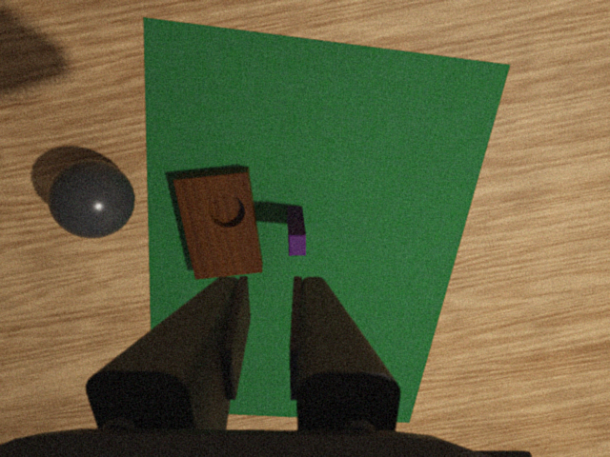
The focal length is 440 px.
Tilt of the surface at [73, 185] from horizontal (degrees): 39°
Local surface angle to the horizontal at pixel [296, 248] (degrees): 0°
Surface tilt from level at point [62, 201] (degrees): 24°
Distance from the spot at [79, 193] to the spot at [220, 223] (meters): 0.10 m
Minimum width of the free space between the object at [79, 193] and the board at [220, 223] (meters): 0.03 m
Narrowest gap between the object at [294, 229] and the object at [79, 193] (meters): 0.11 m
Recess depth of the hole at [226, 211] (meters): 0.01 m
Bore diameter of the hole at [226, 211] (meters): 0.03 m
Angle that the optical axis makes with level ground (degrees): 67°
